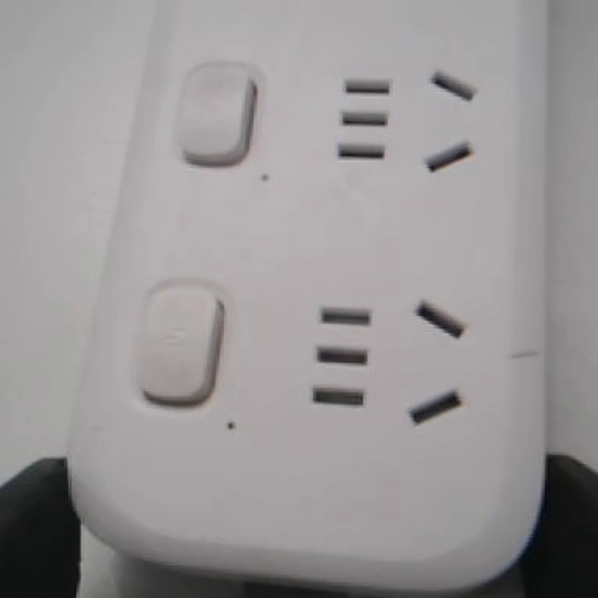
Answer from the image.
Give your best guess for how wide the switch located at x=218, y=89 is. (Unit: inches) 0.5 inches.
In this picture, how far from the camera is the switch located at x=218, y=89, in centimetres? 13.4 centimetres.
